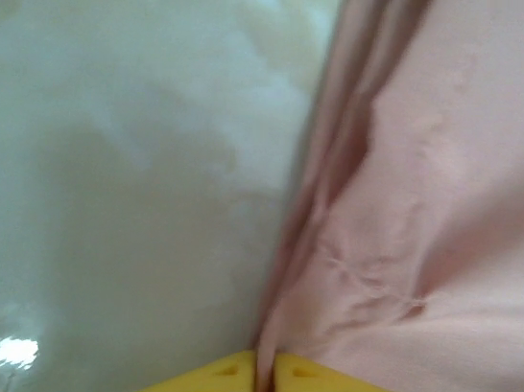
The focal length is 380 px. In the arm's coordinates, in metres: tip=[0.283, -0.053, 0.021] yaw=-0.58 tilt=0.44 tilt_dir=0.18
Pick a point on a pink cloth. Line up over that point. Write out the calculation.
Pink cloth: at (422, 280)
Going straight down, the gripper lands at: (254, 354)
Offset right in the picture ~ 0.052 m
Offset up in the picture ~ 0.017 m
Picture right, in the arm's axes = (cos(yaw), sin(yaw)) = (cos(-0.58), sin(-0.58)) = (0.836, -0.548)
Picture up, in the arm's axes = (-sin(yaw), cos(yaw)) = (0.548, 0.836)
Move = offset right * picture right + offset up * picture up = 0.052 * (0.836, -0.548) + 0.017 * (0.548, 0.836) = (0.053, -0.014) m
Goal = tip + move = (0.283, -0.053) + (0.053, -0.014) = (0.336, -0.067) m
Distance to move = sqrt(0.053**2 + (-0.014)**2) = 0.055 m
Lined up already (within 0.02 m)? 0.055 >= 0.02, so no
